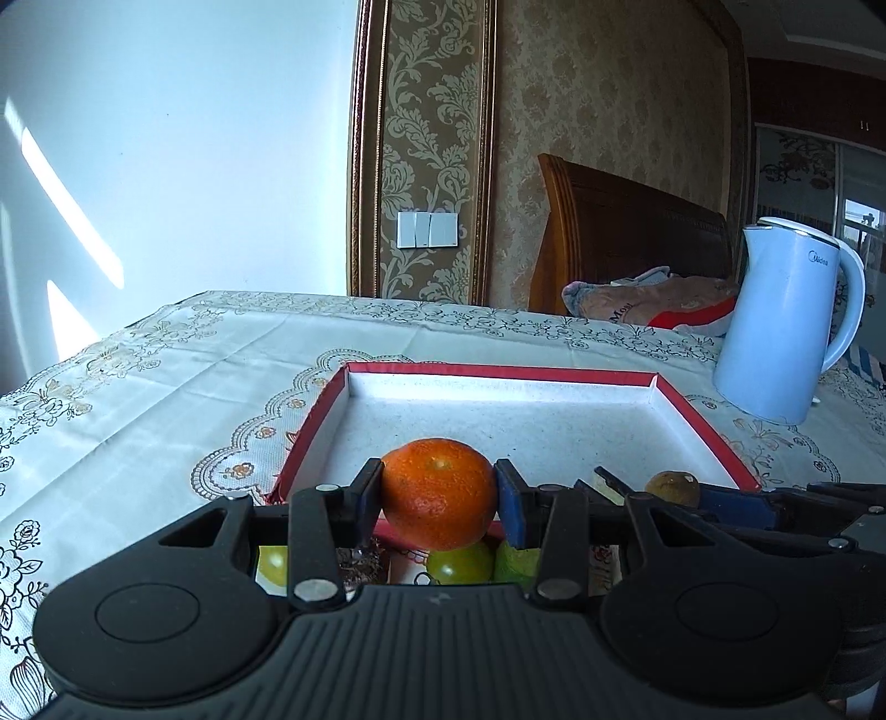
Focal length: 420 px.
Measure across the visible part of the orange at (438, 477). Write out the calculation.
Physical span ≈ 4.0 cm
Opposite edges: (438, 437), (440, 551)
Span in the image = √((440 − 438)² + (551 − 437)²) = 114 px
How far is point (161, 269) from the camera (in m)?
0.764
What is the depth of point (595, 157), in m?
1.327
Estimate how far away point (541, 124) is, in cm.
114.8
